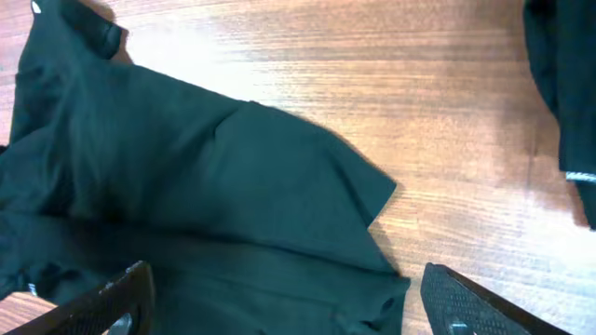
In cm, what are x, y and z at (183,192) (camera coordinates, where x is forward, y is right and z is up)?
(31.2, -11.5, -2.7)

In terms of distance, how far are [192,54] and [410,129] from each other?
0.238 metres

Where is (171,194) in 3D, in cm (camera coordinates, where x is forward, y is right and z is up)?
(31.5, -12.9, -3.0)

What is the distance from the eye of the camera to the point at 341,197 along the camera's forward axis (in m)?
0.265

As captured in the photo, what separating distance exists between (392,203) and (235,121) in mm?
168

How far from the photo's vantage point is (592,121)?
19.2 centimetres

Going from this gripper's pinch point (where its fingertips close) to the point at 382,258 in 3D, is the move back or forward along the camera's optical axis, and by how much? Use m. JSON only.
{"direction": "forward", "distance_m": 0.158}

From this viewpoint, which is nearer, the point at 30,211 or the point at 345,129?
the point at 345,129

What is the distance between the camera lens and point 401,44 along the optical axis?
10.40 inches

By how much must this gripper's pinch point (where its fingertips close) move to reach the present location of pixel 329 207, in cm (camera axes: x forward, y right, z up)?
(17.1, 3.0, -0.1)

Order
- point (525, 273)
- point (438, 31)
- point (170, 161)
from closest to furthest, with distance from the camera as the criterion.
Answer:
1. point (525, 273)
2. point (438, 31)
3. point (170, 161)

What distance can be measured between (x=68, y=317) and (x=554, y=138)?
30.0cm

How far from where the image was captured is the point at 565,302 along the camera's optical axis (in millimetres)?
219

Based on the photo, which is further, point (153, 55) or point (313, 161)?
point (153, 55)

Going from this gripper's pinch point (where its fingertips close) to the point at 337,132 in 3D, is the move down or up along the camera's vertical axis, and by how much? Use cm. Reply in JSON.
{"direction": "up", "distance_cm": 6.6}

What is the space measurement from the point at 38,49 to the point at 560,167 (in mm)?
549

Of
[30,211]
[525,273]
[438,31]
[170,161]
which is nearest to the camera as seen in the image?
[525,273]

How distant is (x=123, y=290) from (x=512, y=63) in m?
0.294

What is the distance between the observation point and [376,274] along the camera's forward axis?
252 mm

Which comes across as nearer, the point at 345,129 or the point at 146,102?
the point at 345,129

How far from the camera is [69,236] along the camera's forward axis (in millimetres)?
324

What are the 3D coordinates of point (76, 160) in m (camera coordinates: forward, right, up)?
(0.352, -0.257, 0.007)

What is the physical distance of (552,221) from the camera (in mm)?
225

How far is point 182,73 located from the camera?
1.078 feet

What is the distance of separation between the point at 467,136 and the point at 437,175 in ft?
0.131

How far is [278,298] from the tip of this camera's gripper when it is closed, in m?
0.196

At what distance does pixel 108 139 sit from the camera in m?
0.341
